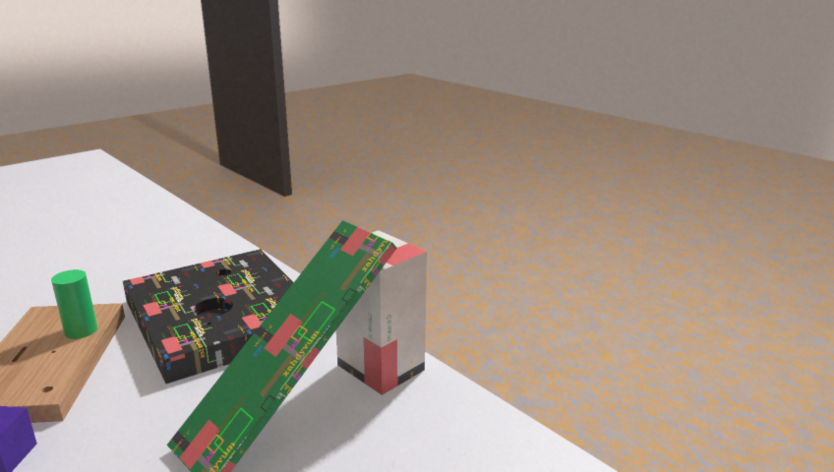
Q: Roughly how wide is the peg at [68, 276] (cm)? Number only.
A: 3.1
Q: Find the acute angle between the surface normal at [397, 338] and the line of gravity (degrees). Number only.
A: 90
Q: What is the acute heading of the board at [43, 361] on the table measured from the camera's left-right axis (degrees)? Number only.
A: 84
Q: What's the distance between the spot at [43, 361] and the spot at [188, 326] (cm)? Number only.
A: 13.1
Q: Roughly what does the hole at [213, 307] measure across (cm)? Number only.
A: 4.0
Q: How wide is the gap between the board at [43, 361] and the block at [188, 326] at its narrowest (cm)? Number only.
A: 0.8
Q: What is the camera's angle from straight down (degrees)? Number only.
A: 66
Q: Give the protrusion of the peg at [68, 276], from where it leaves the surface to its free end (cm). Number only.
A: 6.2
